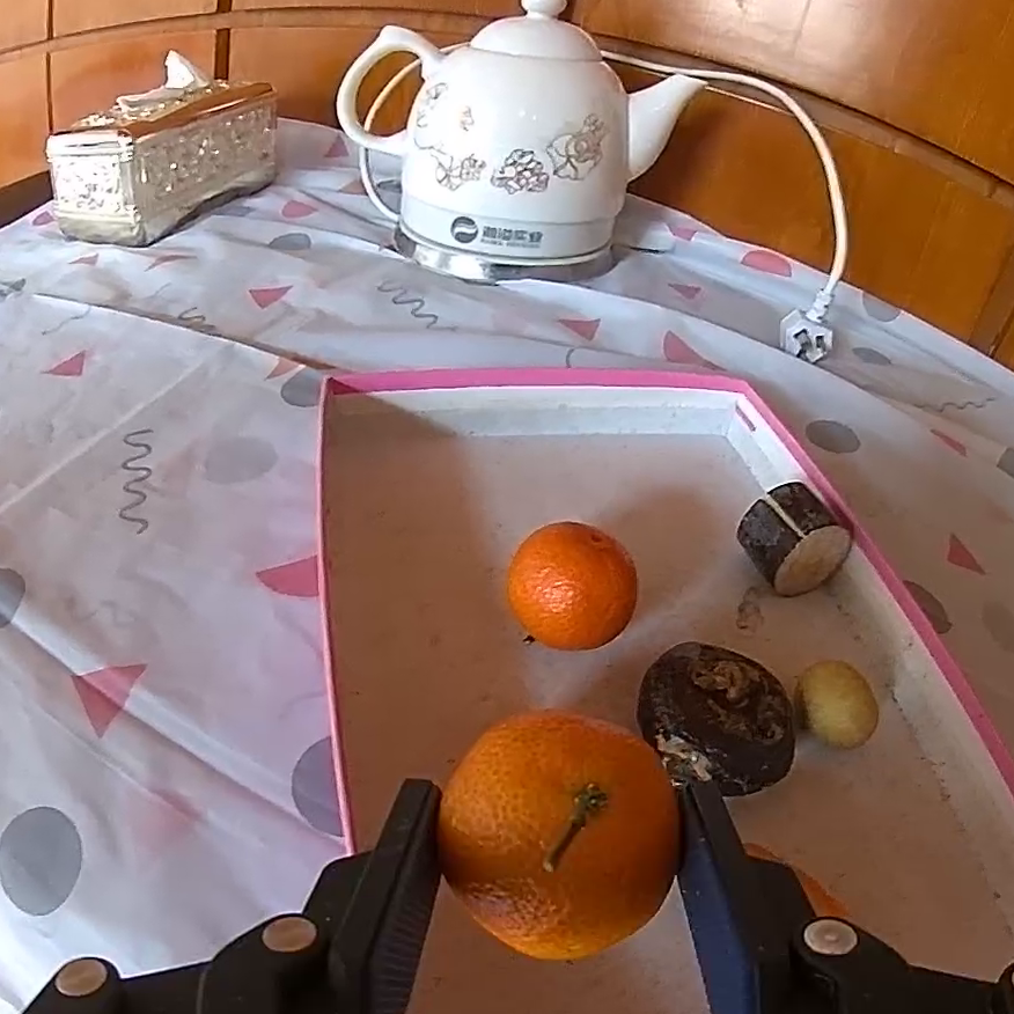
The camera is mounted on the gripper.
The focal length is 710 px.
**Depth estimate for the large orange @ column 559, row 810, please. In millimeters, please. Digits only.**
96

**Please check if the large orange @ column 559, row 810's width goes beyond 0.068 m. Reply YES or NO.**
NO

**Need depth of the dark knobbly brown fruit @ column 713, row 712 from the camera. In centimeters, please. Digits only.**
18.1

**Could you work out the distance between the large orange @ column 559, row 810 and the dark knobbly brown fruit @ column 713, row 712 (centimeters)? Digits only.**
9.4

